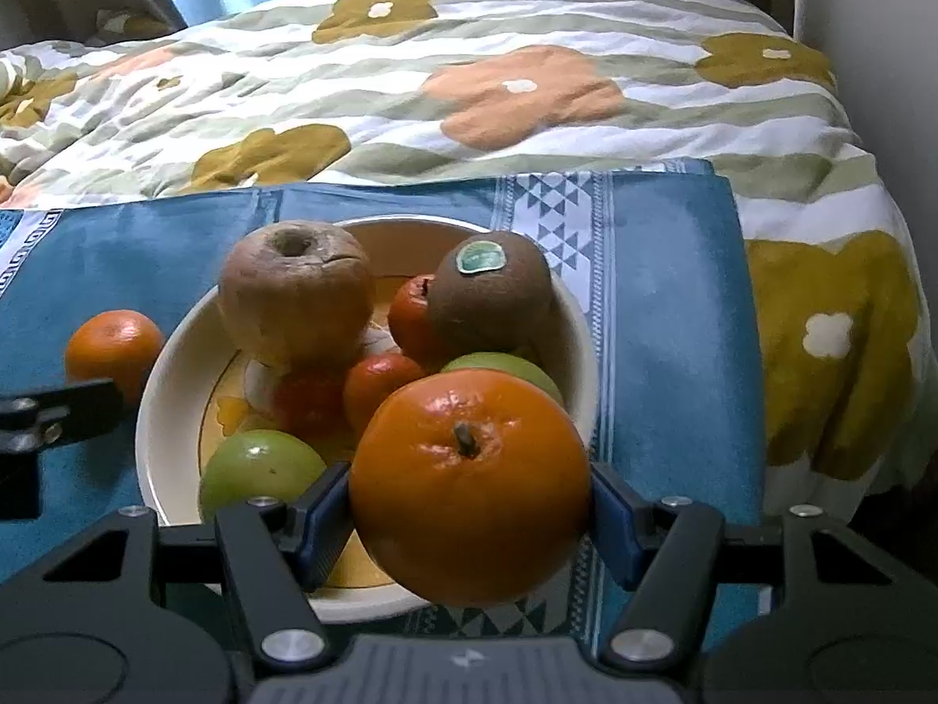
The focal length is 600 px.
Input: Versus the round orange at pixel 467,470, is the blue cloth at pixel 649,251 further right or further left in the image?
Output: right
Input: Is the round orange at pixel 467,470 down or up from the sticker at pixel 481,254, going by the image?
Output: down
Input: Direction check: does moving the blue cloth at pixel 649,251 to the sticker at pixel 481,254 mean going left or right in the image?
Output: left
